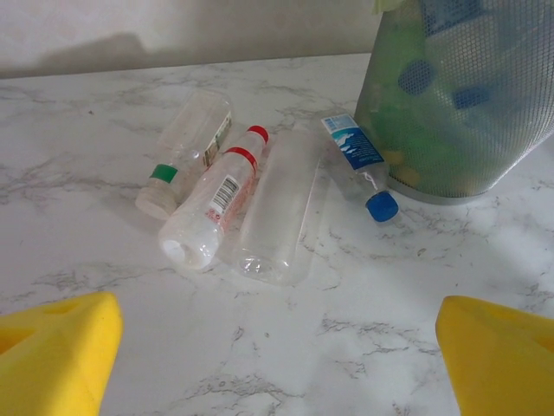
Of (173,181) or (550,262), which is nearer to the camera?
(173,181)

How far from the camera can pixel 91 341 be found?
0.081 m

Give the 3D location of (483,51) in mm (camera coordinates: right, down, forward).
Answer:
(172, -128, 277)

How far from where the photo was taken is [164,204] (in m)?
0.351

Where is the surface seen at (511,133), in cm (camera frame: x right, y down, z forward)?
(23.2, -7.1, 33.0)

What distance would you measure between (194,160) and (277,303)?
17.7 centimetres

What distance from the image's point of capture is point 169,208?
35.4cm

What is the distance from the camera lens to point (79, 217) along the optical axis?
14.49 inches

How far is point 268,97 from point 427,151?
0.827 feet

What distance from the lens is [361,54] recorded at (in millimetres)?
618

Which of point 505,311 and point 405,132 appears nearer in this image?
point 505,311

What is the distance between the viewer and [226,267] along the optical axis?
35.3 cm

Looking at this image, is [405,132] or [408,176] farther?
[408,176]

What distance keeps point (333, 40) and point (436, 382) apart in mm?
555

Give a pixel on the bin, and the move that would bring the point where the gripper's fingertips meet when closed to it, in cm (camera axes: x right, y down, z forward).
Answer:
(467, 113), offset (18.3, -11.9, 22.7)

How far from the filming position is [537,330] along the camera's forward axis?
7.3cm

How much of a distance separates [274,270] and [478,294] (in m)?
0.224

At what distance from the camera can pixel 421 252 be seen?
1.276 ft

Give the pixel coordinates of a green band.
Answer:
[164, 173]
